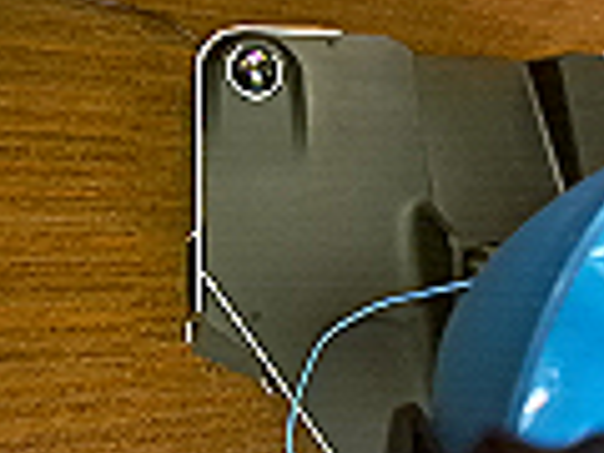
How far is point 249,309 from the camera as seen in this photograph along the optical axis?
1.358 feet

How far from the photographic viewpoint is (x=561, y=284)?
12.9 centimetres

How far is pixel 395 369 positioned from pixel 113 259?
1.123 ft

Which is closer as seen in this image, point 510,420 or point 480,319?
point 510,420

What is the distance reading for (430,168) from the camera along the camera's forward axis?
0.510 meters

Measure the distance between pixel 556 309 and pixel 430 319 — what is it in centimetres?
30.7

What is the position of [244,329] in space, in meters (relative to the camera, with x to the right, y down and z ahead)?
(-0.050, 0.091, 0.408)

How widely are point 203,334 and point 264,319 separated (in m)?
0.062

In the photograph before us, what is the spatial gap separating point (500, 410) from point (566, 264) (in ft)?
0.169

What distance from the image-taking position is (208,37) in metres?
0.528

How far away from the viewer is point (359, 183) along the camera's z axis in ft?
1.495

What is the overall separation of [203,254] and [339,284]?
0.127 m

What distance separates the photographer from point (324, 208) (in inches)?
17.51

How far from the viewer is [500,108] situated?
554mm

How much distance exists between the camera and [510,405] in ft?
0.454

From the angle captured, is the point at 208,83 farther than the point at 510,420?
Yes

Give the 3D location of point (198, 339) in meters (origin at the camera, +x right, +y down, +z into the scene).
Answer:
(-0.095, 0.106, 0.439)

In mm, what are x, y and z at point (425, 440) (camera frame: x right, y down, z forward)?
(43, 75, 156)

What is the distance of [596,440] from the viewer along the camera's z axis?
0.344ft

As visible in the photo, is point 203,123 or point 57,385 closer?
point 203,123

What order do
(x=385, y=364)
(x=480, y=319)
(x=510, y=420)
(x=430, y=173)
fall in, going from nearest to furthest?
(x=510, y=420) < (x=480, y=319) < (x=385, y=364) < (x=430, y=173)

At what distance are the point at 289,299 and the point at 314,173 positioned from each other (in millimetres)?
126

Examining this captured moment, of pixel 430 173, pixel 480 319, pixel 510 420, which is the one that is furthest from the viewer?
pixel 430 173
